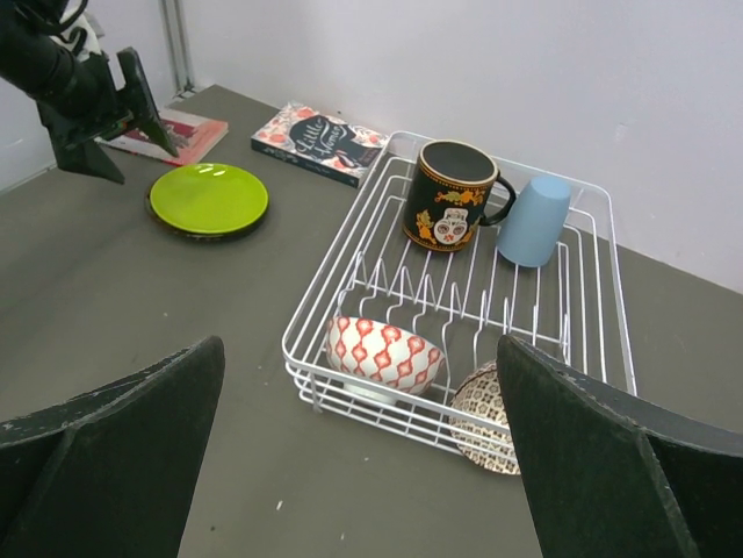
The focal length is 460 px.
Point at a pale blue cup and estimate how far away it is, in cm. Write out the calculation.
Location: (532, 226)
Edges: (516, 263), (555, 176)
Size in pixels = √((555 - 516)² + (263 - 176)²) = 95 px
Physical size ≈ 12.2 cm
Depth = focal length × physical size / size in pixels = 460 × 12.2 / 95 = 59.1 cm
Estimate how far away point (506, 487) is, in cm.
43.7
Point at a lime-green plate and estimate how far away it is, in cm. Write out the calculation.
Location: (210, 200)
Edges: (149, 199), (267, 199)
Size in pixels = 267 - 149 = 118 px
Physical size ≈ 15.1 cm
Depth = focal length × physical size / size in pixels = 460 × 15.1 / 118 = 58.9 cm
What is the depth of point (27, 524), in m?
0.063
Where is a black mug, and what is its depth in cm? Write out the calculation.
Location: (455, 174)
Edges: (445, 251), (475, 147)
Size in pixels = √((475 - 445)² + (251 - 147)²) = 108 px
Physical size ≈ 14.0 cm
Depth = focal length × physical size / size in pixels = 460 × 14.0 / 108 = 59.6 cm
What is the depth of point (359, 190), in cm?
72.0
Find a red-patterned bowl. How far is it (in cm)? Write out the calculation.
Location: (377, 351)
Edges: (326, 336), (438, 371)
Size in pixels = √((438 - 326)² + (371 - 336)²) = 117 px
Physical size ≈ 10.3 cm
Depth = focal length × physical size / size in pixels = 460 × 10.3 / 117 = 40.5 cm
